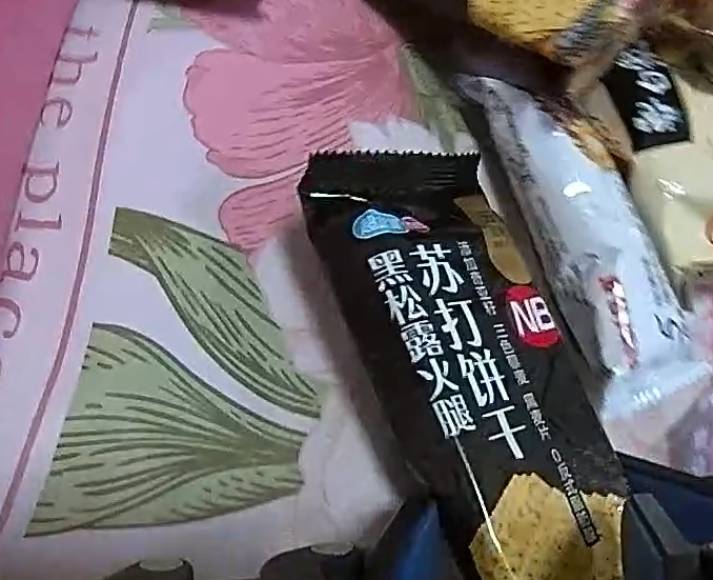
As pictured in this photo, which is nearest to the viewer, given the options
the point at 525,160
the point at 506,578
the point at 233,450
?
the point at 506,578

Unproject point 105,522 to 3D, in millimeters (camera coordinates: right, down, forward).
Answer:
(-59, 51, 169)

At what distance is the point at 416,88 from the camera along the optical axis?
232 mm

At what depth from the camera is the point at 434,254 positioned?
0.567ft

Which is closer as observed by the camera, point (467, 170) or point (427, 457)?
point (427, 457)

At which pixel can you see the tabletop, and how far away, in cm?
(264,72), 22.0 cm

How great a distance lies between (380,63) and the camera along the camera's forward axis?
0.23 meters

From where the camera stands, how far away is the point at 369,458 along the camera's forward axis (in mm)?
190

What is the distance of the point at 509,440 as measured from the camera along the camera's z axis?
160 mm

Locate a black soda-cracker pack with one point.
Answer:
(459, 356)

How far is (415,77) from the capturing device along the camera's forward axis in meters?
0.23

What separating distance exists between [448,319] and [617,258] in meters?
0.06

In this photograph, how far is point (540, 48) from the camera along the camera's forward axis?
198 mm

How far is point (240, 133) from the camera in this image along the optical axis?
21.1 cm

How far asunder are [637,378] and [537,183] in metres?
0.06

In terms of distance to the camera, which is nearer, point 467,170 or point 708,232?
point 467,170

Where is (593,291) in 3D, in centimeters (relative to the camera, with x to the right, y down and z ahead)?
(6.2, 0.0, 20.1)

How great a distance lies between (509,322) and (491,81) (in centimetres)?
8.6

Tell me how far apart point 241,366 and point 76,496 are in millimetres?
51
